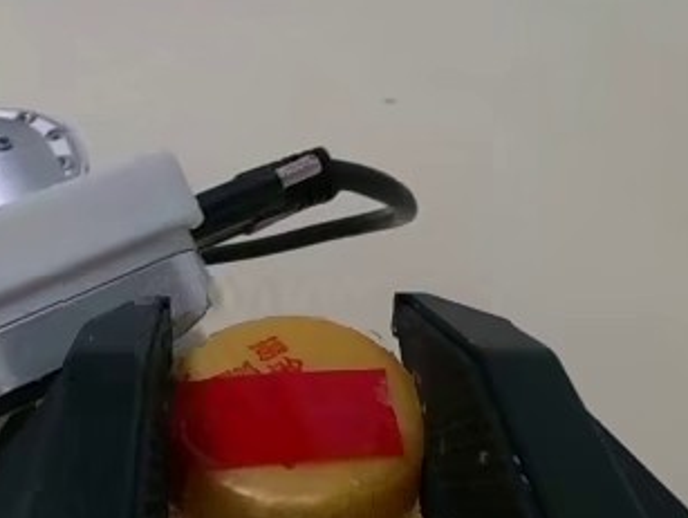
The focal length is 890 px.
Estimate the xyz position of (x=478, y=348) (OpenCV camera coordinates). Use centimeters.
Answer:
(1.2, 0.8, 8.2)

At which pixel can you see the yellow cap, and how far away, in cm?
(296, 476), 8.3 cm

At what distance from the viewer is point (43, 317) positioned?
129 millimetres

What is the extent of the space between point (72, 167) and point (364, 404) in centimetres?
14.9

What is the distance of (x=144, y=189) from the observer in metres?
0.138

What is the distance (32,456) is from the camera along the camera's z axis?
2.61 inches

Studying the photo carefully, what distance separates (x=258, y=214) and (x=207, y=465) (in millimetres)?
123

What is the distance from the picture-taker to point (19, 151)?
209 mm

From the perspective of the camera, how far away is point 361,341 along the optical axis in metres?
0.094

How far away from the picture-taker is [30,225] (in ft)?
0.428

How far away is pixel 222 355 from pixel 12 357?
0.168 feet

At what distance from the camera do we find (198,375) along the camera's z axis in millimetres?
89

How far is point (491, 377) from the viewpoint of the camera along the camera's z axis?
7.8 centimetres

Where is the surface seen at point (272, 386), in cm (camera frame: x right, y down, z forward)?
(-0.7, 1.3, 8.9)
